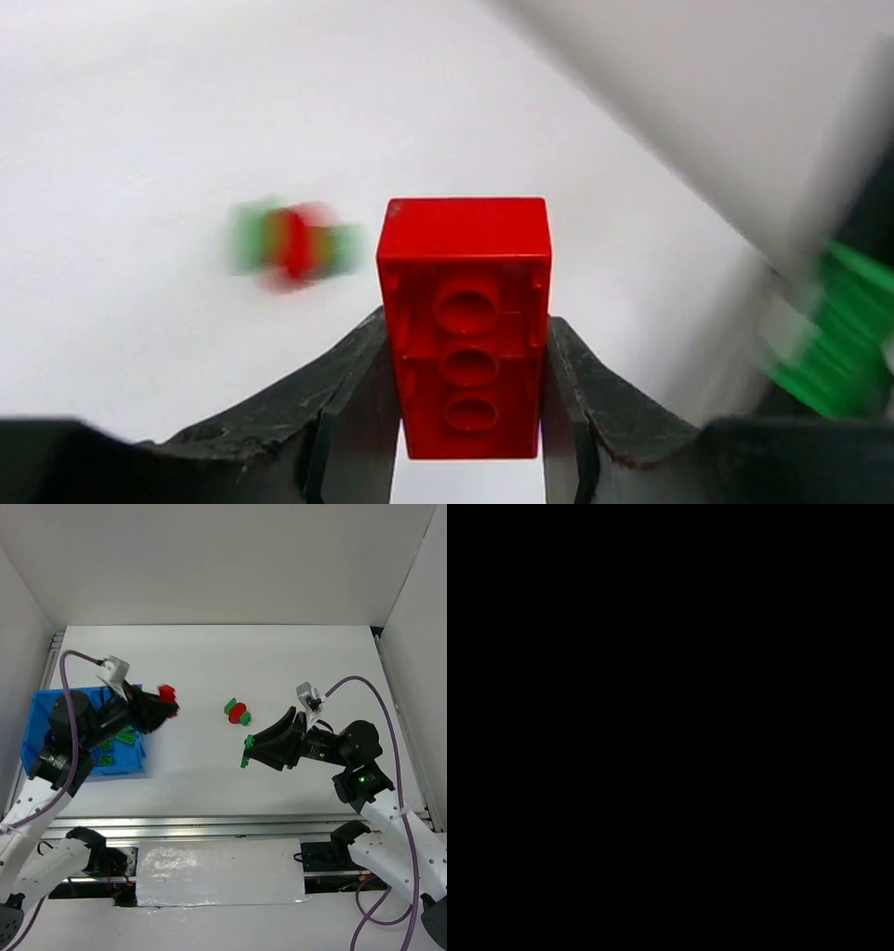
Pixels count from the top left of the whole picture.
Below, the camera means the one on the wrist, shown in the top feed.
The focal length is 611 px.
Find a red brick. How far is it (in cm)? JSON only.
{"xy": [465, 344], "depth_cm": 12.2}
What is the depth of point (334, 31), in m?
0.650
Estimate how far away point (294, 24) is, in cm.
63.1
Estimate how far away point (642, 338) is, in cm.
60.2
